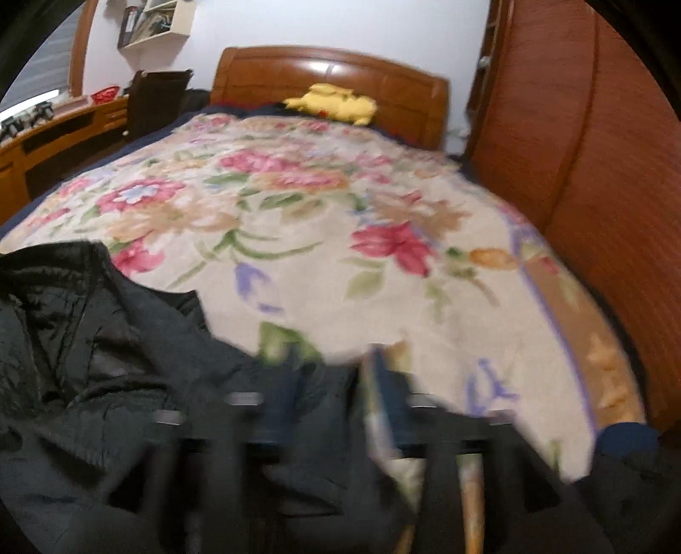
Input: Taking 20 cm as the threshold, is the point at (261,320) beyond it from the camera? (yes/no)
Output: yes
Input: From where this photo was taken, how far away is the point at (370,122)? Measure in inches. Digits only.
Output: 48
